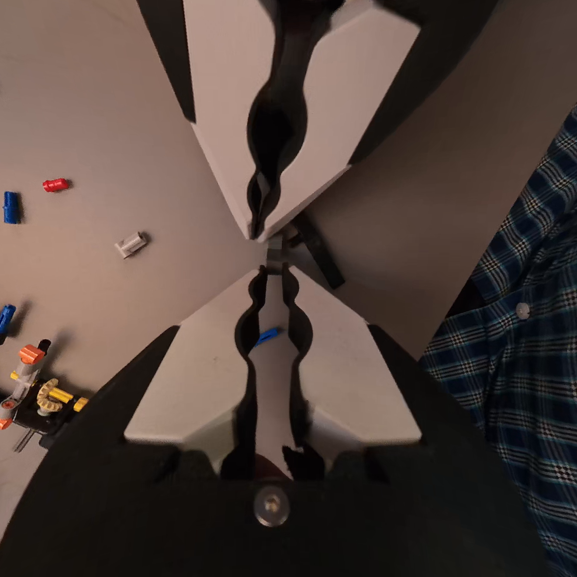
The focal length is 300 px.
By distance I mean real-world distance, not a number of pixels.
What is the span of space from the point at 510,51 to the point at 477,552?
0.708 ft

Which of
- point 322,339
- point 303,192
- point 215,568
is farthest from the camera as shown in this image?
point 303,192

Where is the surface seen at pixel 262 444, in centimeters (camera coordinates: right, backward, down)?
(-1.8, -19.2, 10.4)

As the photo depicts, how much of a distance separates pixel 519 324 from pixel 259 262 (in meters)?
0.165

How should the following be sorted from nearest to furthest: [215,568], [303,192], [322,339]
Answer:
[215,568] < [322,339] < [303,192]

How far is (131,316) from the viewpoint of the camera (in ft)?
0.547

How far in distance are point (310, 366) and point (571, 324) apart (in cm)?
13.9

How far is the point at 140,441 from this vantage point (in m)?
0.060

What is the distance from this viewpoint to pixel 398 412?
0.069 metres

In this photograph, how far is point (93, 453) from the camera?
0.187ft

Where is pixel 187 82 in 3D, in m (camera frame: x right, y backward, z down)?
(-0.032, -0.093, -0.063)

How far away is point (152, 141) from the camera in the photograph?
0.495ft

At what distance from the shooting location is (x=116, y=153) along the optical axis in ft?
0.491

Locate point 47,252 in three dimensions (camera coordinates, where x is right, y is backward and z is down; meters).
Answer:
(-0.131, -0.155, -0.019)

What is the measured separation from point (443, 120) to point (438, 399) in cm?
15.6

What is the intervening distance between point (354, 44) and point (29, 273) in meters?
0.184

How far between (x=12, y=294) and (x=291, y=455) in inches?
7.57

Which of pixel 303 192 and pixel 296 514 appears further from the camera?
pixel 303 192

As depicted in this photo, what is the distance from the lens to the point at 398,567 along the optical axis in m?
0.042

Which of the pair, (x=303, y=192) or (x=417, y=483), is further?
(x=303, y=192)

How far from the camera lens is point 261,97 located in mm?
101

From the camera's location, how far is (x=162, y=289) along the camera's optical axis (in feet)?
0.544
